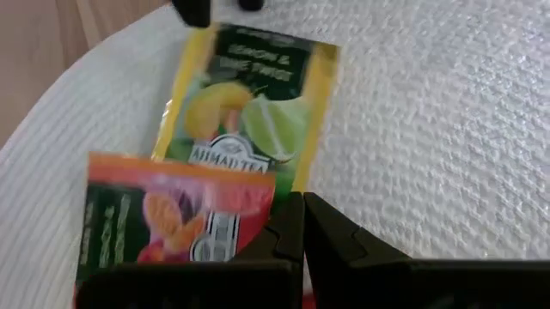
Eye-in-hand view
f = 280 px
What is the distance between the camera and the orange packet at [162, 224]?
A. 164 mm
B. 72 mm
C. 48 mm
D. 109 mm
D. 109 mm
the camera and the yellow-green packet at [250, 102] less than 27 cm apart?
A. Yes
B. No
A. Yes
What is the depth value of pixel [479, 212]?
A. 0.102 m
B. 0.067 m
A. 0.102 m
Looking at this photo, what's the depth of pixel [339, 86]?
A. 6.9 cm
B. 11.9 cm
B. 11.9 cm
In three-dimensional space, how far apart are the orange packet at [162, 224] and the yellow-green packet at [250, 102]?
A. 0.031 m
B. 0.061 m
B. 0.061 m
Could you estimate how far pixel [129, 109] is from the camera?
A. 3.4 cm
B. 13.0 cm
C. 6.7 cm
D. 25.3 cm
B. 13.0 cm
